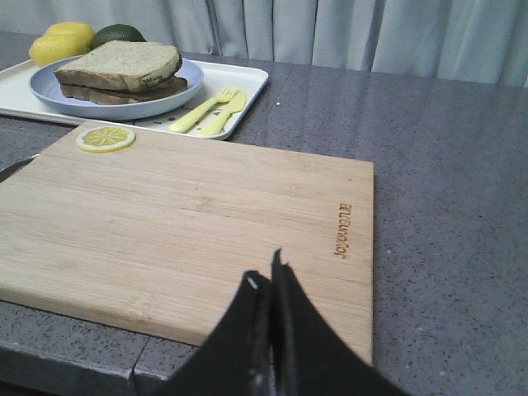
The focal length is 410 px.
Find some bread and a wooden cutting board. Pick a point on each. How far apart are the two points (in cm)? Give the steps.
Bread: at (118, 65), depth: about 51.5 cm
Wooden cutting board: at (138, 238), depth: about 30.9 cm
Difference across the image: about 21.1 cm
Depth difference = 51.5 - 30.9 = 20.6 cm
Total distance = sqrt(difference across the image^2 + depth difference^2) = sqrt(21.1^2 + 20.6^2) = 29.5 cm
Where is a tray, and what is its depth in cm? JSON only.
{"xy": [19, 102], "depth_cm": 54.5}
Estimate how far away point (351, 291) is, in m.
0.273
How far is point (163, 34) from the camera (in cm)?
78.6
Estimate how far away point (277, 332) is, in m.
0.089
